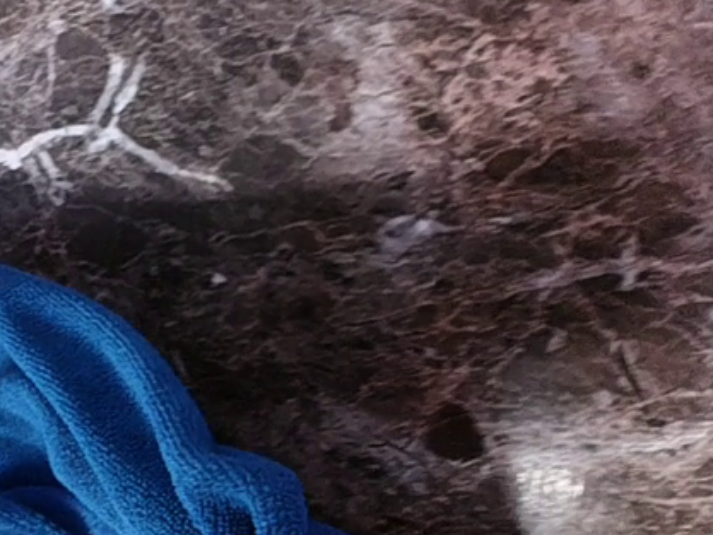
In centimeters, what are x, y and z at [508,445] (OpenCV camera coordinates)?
(4.1, 4.7, 14.9)

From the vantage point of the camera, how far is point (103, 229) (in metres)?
0.173

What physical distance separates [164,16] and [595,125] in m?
0.123

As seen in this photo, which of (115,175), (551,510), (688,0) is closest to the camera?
(688,0)

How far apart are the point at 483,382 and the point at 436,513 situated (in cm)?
4.2

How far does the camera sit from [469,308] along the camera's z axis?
5.76 inches

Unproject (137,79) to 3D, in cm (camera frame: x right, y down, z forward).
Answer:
(-6.5, -5.7, 16.2)

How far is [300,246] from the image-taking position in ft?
0.511

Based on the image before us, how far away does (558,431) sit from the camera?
0.474 feet

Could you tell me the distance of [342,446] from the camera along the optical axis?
162 mm

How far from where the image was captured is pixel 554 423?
0.474 ft

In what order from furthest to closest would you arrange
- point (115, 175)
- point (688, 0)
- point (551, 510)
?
point (115, 175)
point (551, 510)
point (688, 0)

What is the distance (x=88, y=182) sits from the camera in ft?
0.565

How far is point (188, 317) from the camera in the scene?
169 mm

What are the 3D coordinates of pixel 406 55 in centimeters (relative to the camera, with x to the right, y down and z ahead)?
(1.3, -5.3, 14.0)

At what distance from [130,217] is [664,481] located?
0.173 metres

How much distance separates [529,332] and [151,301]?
110 millimetres

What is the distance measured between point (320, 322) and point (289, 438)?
0.123 ft

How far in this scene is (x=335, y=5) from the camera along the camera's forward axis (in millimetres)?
143

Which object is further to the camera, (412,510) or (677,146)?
(412,510)

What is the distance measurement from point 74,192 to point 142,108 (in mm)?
38

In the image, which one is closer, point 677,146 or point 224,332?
point 677,146

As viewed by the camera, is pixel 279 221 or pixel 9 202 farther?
pixel 9 202
